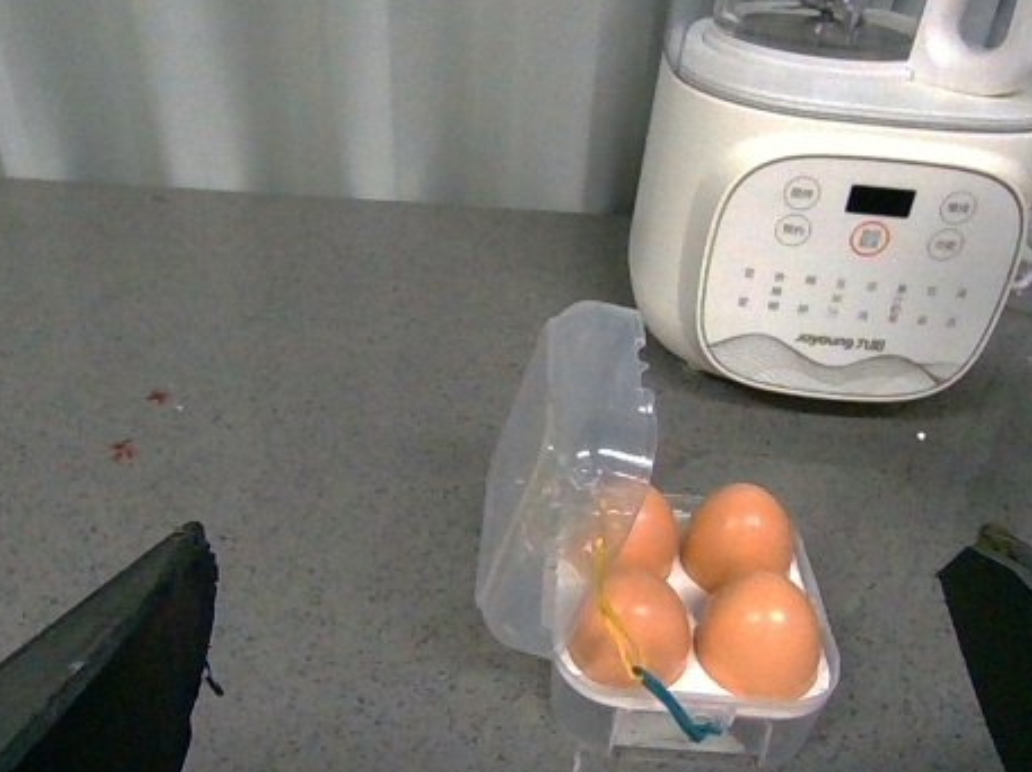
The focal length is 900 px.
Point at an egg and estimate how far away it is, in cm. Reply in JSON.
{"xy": [759, 635], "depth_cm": 30.2}
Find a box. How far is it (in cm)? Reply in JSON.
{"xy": [579, 439], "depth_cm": 24.3}
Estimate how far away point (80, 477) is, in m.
0.433
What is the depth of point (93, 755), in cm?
7.4
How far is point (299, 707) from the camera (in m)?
0.330
